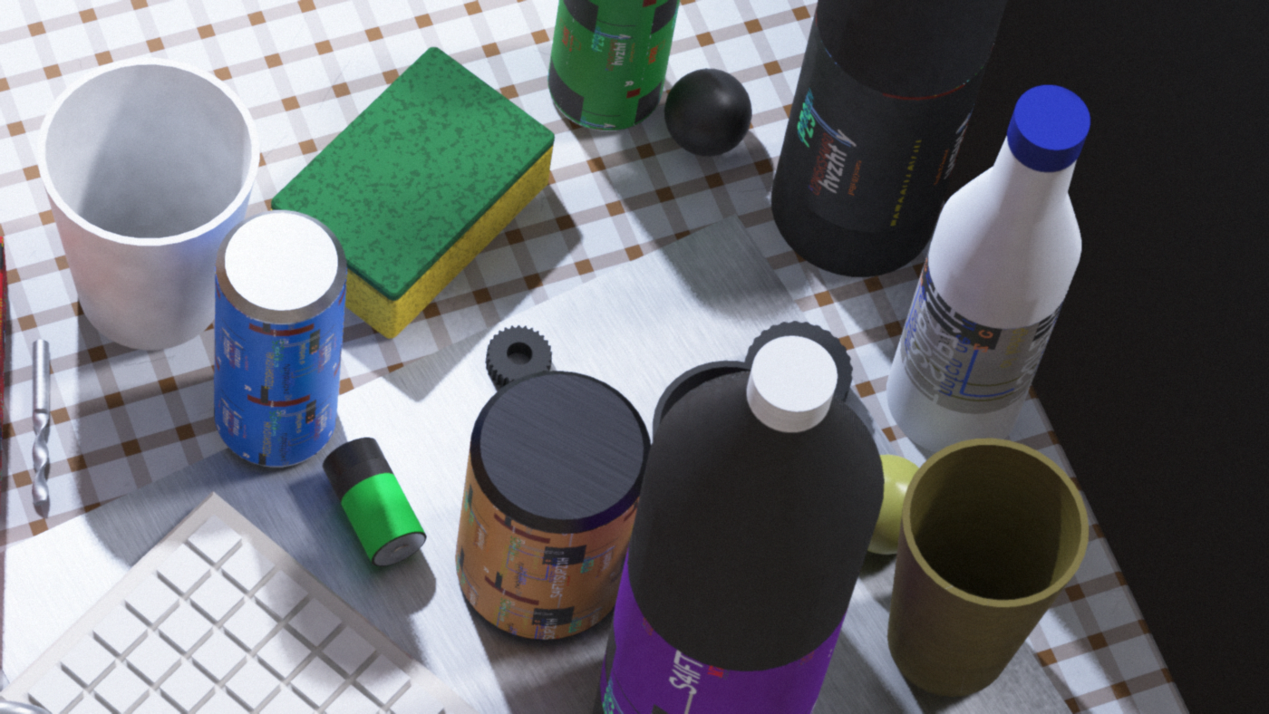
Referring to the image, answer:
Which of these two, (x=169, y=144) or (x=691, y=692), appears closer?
(x=691, y=692)

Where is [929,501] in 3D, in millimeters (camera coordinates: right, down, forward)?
(122, 60, 1622)

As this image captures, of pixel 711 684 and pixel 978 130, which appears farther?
pixel 978 130

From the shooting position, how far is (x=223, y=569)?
164.8 centimetres

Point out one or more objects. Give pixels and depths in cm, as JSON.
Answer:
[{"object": "sponge", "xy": [421, 186], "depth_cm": 172.0}, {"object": "cup", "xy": [147, 184], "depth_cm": 171.6}]

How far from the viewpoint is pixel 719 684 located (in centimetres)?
150.8

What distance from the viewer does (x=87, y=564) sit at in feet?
5.450

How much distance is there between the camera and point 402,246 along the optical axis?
1.705 meters

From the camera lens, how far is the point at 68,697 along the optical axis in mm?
1613

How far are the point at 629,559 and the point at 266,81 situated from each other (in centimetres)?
38.4

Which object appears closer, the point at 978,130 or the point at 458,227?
the point at 458,227

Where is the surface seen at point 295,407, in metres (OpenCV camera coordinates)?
(-0.141, 0.021, 1.643)

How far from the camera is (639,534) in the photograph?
1474 mm

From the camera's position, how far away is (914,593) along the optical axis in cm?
159.9

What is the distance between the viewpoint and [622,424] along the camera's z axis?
5.227 ft

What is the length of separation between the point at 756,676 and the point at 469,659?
7.66 inches

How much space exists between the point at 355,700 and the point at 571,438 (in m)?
0.146

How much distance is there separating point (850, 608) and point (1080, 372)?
0.729 meters
